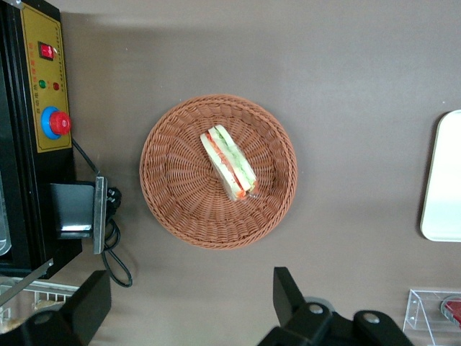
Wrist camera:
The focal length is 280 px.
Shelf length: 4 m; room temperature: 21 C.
Question: How far back from the lens is the sandwich at pixel (229, 162), in m? Return JSON.
Answer: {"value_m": 0.499}

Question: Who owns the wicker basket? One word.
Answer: Unknown

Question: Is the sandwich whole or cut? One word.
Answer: Cut

Question: will need to grip the basket at pixel (181, 181), how wide is it
(in m) Return JSON.
Answer: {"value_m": 0.294}

Question: Report the depth value at the basket at pixel (181, 181). (in m) Return JSON.
Answer: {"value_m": 0.569}

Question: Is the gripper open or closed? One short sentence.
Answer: The gripper is open.

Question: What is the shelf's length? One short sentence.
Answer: The shelf is 4 m long.

